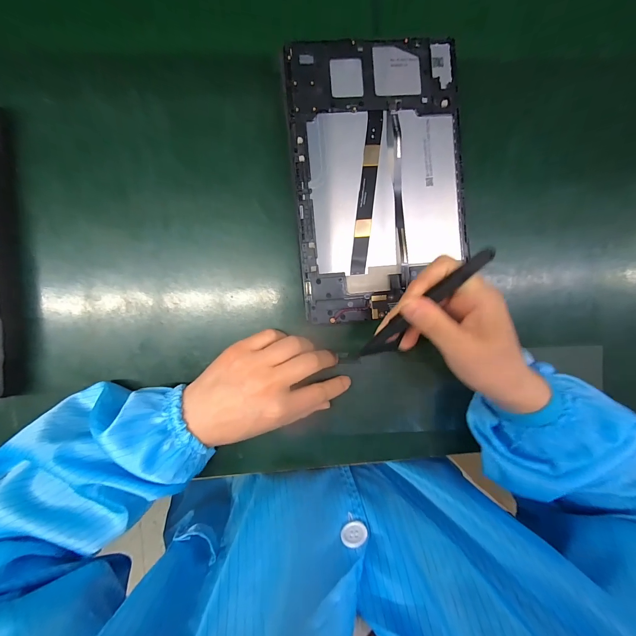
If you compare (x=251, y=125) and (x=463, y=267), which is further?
(x=251, y=125)

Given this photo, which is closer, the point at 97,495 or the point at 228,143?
the point at 97,495

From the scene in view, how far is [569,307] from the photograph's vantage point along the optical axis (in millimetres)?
319

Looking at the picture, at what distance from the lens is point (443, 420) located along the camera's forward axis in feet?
1.087

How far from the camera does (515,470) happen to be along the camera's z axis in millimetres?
252

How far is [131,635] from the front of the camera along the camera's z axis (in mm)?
172

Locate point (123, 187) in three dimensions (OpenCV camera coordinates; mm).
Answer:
(-175, -118, 277)

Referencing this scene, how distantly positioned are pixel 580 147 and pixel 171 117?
0.395 meters

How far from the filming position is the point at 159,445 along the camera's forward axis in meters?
0.233

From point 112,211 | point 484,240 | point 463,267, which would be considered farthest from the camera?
point 484,240

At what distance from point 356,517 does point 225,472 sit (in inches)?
5.07

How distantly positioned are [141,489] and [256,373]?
120mm

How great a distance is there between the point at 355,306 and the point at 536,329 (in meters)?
0.196

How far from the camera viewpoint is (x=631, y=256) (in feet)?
1.046

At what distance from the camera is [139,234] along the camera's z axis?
0.280 m

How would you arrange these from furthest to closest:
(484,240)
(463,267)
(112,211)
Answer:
(484,240)
(112,211)
(463,267)

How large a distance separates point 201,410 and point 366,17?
0.396 meters

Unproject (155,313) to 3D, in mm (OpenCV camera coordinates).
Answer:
(-152, -4, 288)

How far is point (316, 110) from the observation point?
26.7cm

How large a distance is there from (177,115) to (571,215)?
394 mm

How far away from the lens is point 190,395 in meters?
0.255

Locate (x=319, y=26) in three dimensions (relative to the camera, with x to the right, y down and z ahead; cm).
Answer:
(0.1, -27.9, 29.4)

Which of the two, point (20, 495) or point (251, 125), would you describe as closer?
point (20, 495)
